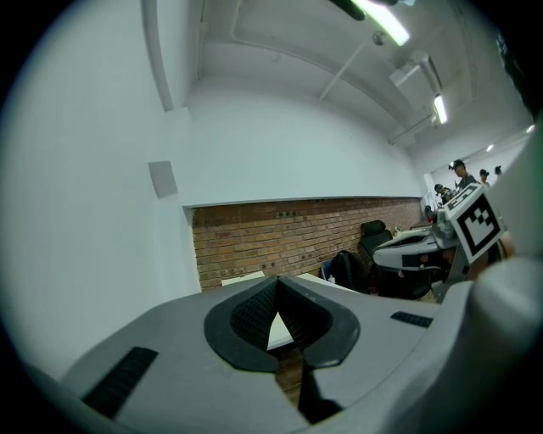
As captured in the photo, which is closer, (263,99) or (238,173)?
(238,173)

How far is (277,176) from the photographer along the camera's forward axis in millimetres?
1006

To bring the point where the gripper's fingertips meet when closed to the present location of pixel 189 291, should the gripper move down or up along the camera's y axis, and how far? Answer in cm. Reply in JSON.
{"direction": "down", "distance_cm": 42.4}

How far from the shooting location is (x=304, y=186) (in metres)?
1.074

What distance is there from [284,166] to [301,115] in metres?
0.837

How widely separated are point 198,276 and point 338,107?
299.9 centimetres

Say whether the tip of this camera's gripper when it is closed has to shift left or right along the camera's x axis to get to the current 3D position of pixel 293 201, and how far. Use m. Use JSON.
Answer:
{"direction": "right", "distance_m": 0.175}

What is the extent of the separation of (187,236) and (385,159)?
3121 mm

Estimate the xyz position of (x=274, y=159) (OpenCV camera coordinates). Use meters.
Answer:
(0.007, -0.470, 1.028)

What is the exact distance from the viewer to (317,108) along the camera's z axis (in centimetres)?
143.9

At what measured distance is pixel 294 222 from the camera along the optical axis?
1152 mm

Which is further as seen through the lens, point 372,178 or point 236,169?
point 372,178

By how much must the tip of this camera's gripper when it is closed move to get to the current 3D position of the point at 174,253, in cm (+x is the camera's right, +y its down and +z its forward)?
(-60.8, 17.6, 53.4)

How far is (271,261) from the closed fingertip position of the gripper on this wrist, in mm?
967

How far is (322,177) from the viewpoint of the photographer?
116.4cm

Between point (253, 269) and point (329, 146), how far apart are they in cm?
151.4

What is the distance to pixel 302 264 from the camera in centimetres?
109.5

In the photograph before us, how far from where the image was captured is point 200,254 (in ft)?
2.837

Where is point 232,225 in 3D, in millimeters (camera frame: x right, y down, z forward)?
(-329, 84, 980)

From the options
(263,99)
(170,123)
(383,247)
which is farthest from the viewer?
(263,99)

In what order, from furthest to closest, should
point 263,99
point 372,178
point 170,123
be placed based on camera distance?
point 372,178
point 263,99
point 170,123

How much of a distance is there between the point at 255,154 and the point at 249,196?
368 millimetres

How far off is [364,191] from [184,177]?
6.000 feet

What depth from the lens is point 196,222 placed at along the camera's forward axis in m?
0.899

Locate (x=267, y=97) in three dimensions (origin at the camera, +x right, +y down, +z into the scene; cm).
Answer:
(-7.0, -137.0, 117.9)

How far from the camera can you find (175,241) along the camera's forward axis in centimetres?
65.9

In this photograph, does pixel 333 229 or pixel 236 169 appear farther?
pixel 333 229
